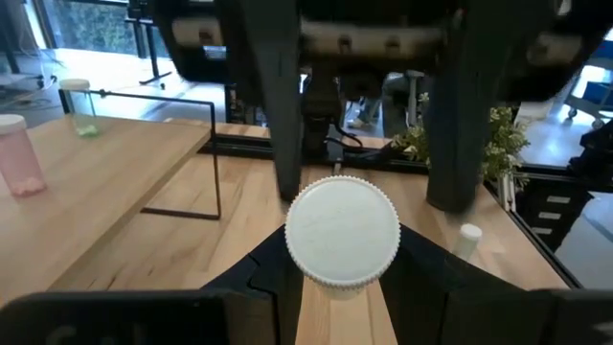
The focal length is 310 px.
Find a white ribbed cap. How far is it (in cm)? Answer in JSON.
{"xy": [343, 231], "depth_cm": 7.1}
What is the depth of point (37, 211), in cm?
23.4
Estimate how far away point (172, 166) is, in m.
0.315
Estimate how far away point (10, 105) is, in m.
2.964
